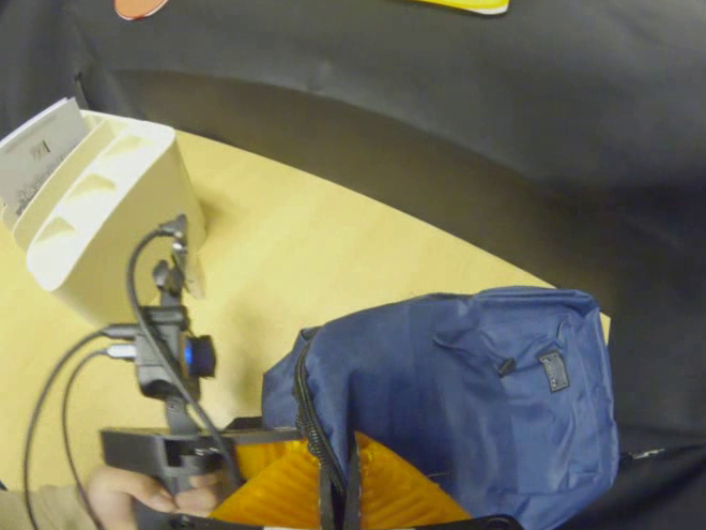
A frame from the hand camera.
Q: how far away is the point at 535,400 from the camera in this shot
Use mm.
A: 282 millimetres
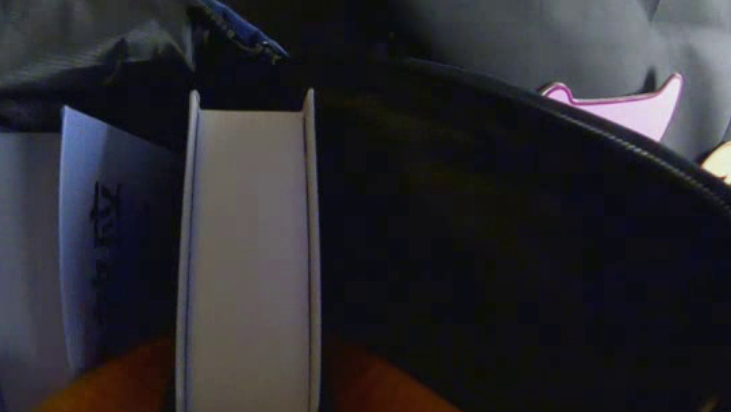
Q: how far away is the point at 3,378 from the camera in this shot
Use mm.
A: 84 millimetres
